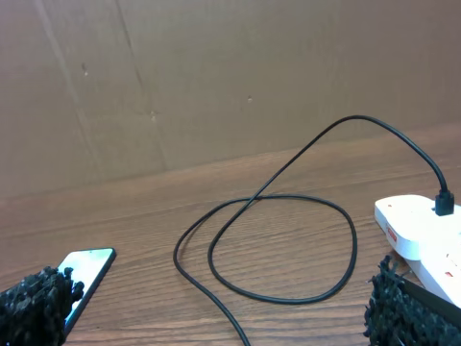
Operator: Determine if the white adapter at [460, 272] is positioned left of the end effector. (yes/no)
Robot: No.
Operator: How far must the jaws travel forward to reach the level of the white adapter at [460, 272]?
Robot: Moving straight along its axis, the tool tip reaches the level of the white adapter at [460, 272] after 133 mm.
Operator: Is the phone less than 600 mm from where the fingers end? (yes/no)
Robot: Yes.
